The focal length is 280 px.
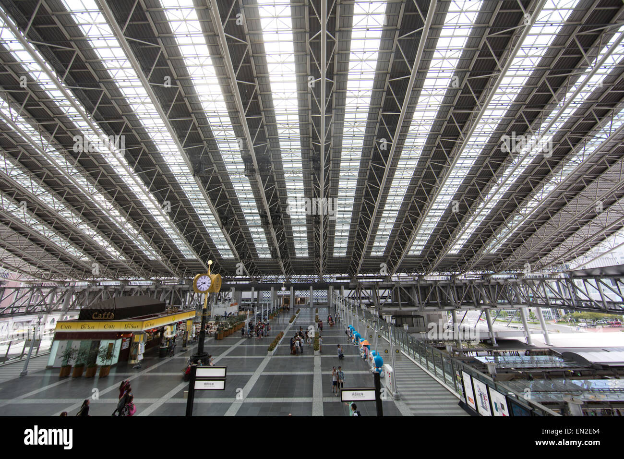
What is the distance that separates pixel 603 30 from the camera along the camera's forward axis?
15742mm

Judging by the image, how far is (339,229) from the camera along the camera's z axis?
38250 millimetres

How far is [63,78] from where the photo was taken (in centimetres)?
1697

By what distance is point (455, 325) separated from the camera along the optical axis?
2194 inches

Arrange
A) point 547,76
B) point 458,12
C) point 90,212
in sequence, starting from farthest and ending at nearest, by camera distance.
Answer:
point 90,212
point 547,76
point 458,12

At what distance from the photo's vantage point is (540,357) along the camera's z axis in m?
22.9

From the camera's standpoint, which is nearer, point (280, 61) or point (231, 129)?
point (280, 61)

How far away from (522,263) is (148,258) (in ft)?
201

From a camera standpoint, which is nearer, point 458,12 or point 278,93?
point 458,12

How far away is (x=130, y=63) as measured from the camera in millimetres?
16703

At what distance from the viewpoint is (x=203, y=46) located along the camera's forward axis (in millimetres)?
16922

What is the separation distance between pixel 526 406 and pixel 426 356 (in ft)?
32.1

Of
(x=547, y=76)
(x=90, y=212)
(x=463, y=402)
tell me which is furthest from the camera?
(x=90, y=212)

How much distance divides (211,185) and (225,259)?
21.6 m

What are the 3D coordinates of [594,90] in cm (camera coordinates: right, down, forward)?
(1963, -961, 1933)

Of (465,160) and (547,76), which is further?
(465,160)

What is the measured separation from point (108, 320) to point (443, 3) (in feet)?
93.7

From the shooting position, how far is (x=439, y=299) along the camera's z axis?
52.3 metres

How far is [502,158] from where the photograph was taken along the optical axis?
83.0 ft

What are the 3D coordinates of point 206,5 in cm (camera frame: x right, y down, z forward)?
(-566, -1198, 1491)

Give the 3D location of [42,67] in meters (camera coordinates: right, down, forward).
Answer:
(-15.12, -9.11, 15.66)

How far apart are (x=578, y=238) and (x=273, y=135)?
141ft

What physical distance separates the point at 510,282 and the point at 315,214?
40.8 m
